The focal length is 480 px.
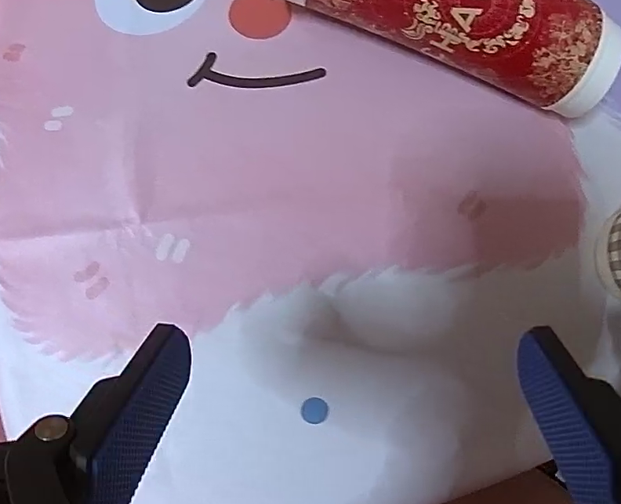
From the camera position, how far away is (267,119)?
23.4 cm

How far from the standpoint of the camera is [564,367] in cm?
9.6

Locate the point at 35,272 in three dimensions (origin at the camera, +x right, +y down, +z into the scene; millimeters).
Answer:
(-138, 14, 214)

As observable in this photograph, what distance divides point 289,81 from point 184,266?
0.107m

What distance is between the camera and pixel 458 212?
0.782ft

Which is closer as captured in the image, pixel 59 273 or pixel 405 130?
pixel 59 273

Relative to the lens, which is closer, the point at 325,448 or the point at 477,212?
the point at 325,448

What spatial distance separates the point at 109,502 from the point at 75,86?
0.219 metres

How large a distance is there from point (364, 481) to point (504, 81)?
0.693ft

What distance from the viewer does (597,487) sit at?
70 millimetres

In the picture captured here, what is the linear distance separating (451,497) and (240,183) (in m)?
0.192

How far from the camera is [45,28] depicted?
22.9 cm

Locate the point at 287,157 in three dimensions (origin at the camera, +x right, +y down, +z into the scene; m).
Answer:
(-0.012, -0.046, 0.233)

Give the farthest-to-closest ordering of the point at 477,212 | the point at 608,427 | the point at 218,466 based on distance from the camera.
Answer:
the point at 477,212, the point at 218,466, the point at 608,427

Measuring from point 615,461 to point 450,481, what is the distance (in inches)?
6.85

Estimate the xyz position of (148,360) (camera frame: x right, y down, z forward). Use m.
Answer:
(-0.038, 0.026, 0.107)

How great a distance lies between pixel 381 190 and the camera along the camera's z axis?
23.5cm

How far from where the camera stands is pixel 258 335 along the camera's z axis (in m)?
0.221

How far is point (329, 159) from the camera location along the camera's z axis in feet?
0.771

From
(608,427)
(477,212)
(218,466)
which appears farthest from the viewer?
(477,212)

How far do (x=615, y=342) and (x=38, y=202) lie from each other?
326mm

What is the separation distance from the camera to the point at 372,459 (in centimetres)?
21.9
